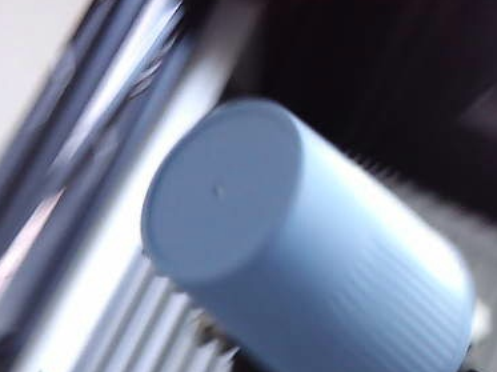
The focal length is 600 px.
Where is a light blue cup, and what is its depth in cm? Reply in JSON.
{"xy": [337, 290], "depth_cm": 17.6}
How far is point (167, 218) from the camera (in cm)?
19.1
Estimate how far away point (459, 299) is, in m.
0.21
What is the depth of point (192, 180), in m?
0.19
